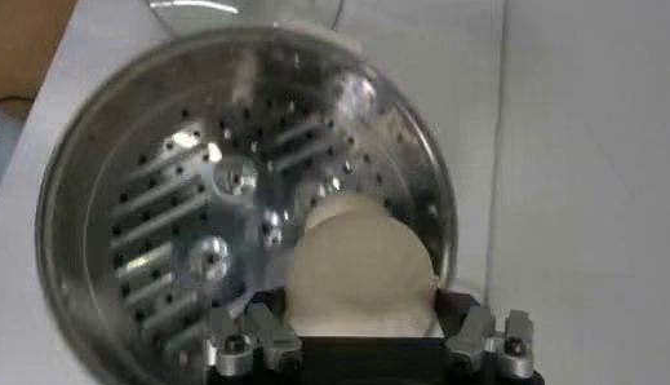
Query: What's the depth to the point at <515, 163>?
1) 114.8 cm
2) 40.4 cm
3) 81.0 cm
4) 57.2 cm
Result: 4) 57.2 cm
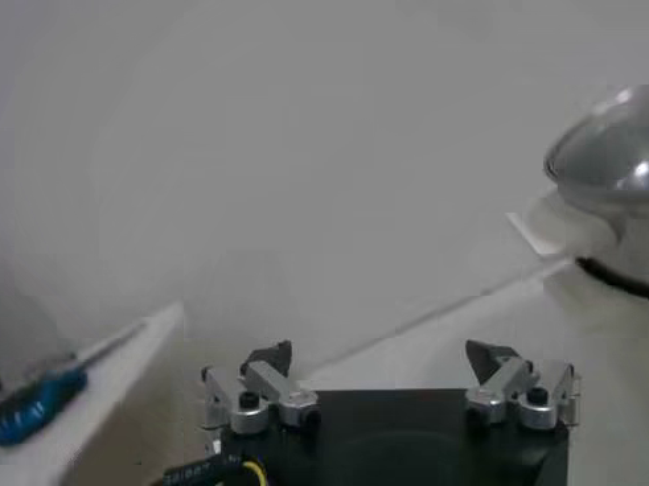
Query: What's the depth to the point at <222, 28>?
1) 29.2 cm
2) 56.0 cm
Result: 2) 56.0 cm
